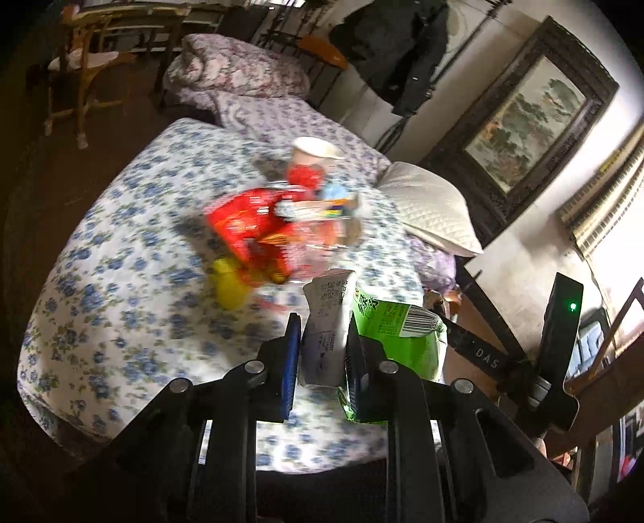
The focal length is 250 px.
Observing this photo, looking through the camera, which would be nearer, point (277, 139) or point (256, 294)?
point (256, 294)

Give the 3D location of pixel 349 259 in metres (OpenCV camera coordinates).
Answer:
(0.038, 0.003, 0.349)

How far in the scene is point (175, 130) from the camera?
330 millimetres

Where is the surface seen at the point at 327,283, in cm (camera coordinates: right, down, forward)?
(0.2, 1.3, 12.9)

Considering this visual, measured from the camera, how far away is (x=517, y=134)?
882 millimetres

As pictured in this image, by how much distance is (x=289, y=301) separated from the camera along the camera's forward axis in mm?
259

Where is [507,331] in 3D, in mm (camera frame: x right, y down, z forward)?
(1396, 561, 1432)

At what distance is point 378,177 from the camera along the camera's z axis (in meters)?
1.113

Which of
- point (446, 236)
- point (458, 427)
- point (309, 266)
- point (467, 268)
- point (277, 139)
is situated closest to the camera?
point (458, 427)

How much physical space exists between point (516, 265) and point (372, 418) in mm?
1766

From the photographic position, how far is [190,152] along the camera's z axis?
321mm

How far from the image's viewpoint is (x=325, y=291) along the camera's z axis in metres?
0.126

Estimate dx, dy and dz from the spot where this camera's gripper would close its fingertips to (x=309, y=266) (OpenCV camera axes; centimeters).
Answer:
(-1.4, -2.5, 14.3)

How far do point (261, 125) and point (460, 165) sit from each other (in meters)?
1.022

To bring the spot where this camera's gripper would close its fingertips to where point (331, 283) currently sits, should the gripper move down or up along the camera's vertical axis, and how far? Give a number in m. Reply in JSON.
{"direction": "up", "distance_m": 0.022}

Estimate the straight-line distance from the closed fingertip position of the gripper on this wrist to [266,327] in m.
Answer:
0.116

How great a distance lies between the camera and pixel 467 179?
112.7 centimetres

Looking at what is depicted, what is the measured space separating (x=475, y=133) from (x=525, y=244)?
781 millimetres

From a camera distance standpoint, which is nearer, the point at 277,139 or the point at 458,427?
the point at 458,427

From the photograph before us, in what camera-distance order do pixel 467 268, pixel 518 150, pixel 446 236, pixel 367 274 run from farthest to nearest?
pixel 467 268
pixel 518 150
pixel 446 236
pixel 367 274

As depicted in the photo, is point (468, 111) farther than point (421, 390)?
Yes

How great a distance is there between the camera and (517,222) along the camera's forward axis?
1203 millimetres

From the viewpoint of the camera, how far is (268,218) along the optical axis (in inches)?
8.77

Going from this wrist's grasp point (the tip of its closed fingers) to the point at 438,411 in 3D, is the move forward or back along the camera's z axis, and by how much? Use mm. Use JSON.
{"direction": "back", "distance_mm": 68}

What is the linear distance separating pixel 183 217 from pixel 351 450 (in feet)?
1.007

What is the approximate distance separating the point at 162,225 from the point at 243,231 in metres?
0.113

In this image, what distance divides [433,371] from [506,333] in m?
1.945
